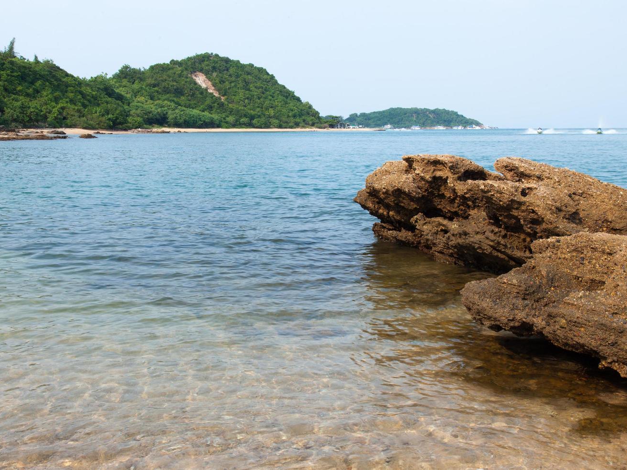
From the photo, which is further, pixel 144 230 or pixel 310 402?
pixel 144 230

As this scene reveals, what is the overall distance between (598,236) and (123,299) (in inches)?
291

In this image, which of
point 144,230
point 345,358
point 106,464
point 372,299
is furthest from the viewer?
point 144,230

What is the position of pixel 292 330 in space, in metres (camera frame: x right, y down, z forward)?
(-0.32, 1.43, 7.48)

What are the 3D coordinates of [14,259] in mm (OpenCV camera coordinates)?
(-6732, 546, 11223)

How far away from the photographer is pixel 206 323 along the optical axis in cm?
767

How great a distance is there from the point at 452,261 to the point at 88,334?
7775 millimetres

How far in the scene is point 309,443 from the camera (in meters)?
4.54

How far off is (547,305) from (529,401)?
141 centimetres

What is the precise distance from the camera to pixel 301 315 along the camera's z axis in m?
8.12

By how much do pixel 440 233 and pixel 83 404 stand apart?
28.0ft

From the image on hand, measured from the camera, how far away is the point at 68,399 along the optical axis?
5.30 m

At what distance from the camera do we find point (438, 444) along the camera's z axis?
453cm

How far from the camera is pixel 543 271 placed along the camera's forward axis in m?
6.54

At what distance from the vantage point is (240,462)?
4242mm

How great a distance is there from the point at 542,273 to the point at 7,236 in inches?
529

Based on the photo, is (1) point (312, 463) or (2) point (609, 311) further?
(2) point (609, 311)

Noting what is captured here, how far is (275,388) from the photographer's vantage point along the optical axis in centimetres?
563

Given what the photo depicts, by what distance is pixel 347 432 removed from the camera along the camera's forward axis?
4.73 meters

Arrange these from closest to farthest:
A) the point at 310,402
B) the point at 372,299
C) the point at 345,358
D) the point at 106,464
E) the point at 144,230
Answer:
the point at 106,464 → the point at 310,402 → the point at 345,358 → the point at 372,299 → the point at 144,230

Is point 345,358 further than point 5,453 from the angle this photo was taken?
Yes

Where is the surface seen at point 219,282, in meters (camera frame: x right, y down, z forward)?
(-1.87, 0.95, 9.96)

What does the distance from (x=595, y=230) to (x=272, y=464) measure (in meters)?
6.72
